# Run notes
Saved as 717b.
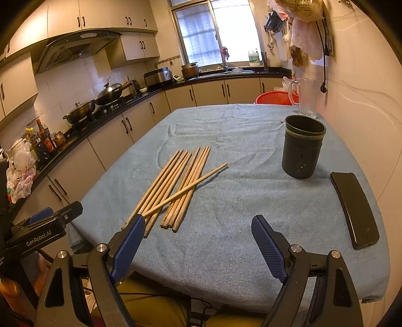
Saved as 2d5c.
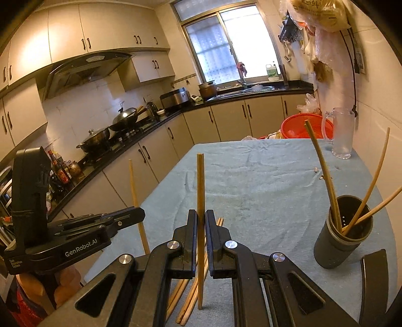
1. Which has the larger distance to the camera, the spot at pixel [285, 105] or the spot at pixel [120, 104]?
spot at pixel [120, 104]
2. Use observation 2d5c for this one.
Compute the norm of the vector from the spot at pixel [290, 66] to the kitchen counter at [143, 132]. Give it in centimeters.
179.7
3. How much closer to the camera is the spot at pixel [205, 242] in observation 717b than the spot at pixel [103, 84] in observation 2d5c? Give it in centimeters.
106.2
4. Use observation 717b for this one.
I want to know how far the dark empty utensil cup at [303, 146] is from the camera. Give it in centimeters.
20.8
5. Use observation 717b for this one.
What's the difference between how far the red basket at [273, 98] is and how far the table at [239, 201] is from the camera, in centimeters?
65.0
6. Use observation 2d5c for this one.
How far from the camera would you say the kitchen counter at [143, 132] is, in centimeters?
120.0
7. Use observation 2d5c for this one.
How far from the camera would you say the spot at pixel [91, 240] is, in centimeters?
9.1
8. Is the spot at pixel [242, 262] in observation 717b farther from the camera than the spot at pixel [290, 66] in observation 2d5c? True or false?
False.
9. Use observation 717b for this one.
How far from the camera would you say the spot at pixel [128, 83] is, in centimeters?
119.5
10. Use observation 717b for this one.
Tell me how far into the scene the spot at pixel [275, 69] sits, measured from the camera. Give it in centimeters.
140.1
